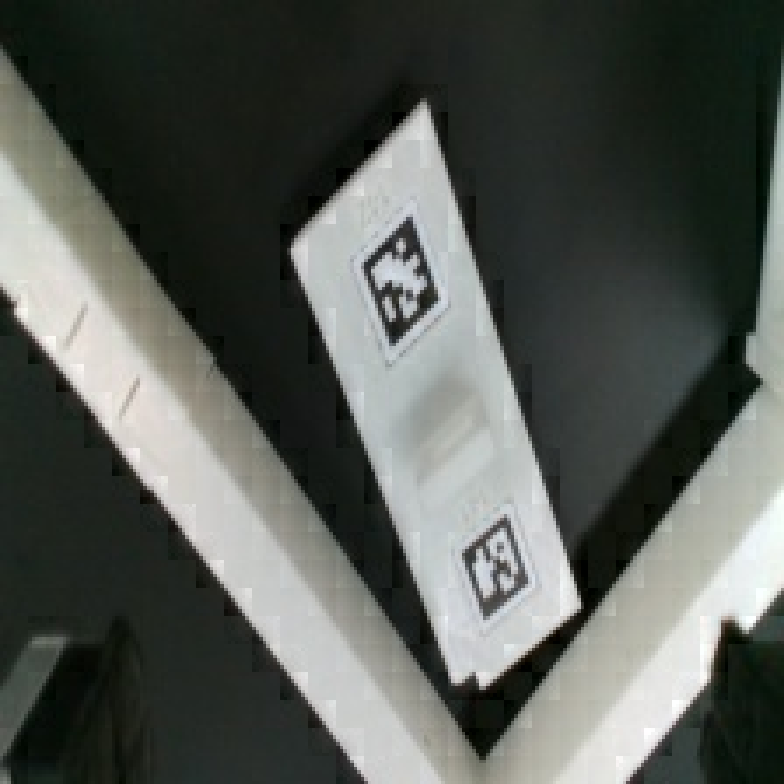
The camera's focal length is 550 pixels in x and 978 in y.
> Would someone who claims the thick white bar at (176, 421) lies left of the image centre be mistaken?
No
> To move the thick white bar at (176, 421) onto the spot of the slim two-tag panel at (439, 421) by the shortest path, which way does it go in the image, left or right?
Right
